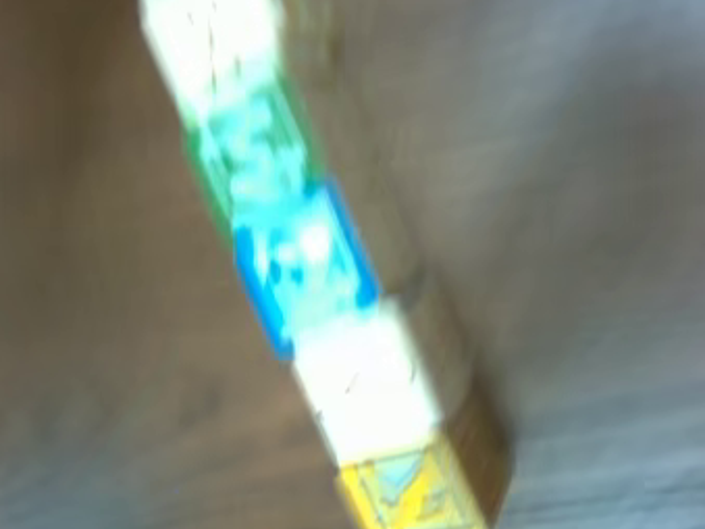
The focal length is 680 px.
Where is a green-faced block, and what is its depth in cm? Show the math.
Pixel: (250, 146)
Endpoints: (226, 106), (279, 201)
Size in pixels = √((279 − 226)² + (201 − 106)²) = 109 px
True size ≈ 2.5 cm
Distance from the camera = focal length × true size / size in pixels = 680 × 2.5 / 109 = 15.6 cm
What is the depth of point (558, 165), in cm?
15.6
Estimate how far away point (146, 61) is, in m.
0.196
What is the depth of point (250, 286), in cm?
16.4
